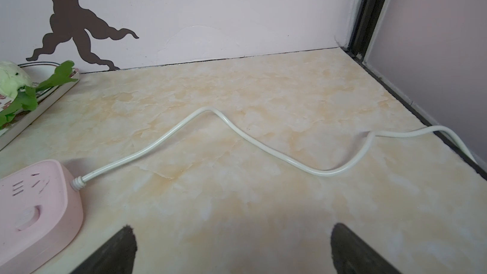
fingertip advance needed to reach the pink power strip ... 0.05 metres
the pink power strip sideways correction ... left by 0.18 metres
